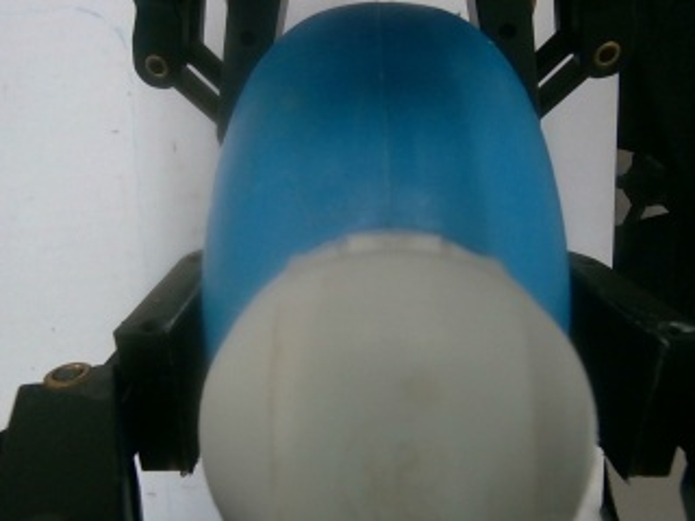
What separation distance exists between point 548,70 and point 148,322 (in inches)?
3.31

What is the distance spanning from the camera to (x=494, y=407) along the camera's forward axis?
5.6cm

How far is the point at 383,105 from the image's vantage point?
7.2cm

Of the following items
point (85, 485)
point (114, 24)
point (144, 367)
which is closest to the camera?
point (85, 485)

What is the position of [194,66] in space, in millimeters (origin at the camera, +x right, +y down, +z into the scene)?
(-29, -37, 89)

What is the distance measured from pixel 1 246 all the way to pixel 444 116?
0.337 metres

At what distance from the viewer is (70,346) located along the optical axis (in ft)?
1.021

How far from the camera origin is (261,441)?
0.055m

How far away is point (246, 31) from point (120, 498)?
0.241ft

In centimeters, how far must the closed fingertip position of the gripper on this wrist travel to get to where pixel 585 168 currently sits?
23.8

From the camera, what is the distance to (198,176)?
0.978ft

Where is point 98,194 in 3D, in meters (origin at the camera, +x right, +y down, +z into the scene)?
(-0.160, -0.043, 0.300)

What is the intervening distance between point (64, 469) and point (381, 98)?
65mm

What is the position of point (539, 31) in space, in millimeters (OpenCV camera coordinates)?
(116, -139, 286)

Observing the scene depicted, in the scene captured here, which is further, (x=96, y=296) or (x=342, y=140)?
(x=96, y=296)

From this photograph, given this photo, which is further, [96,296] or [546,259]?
[96,296]

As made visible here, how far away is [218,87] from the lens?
91 mm

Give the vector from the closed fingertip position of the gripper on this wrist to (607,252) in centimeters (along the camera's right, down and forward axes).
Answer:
(15.7, -1.2, 18.7)

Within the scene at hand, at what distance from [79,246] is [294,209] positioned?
28.8 centimetres

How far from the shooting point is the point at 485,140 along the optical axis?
2.82 inches

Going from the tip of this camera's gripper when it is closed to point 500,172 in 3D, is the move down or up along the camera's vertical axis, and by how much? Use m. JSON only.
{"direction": "up", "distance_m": 0.021}

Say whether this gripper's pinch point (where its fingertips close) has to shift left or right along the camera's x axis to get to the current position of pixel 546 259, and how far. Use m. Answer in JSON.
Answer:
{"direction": "right", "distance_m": 0.024}

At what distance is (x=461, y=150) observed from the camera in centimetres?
7.0

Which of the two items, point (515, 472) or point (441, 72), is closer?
point (515, 472)

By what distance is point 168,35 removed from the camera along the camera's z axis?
3.16 inches

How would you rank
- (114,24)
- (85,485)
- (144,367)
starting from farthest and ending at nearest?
(114,24), (144,367), (85,485)

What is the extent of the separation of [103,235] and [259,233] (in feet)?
0.898
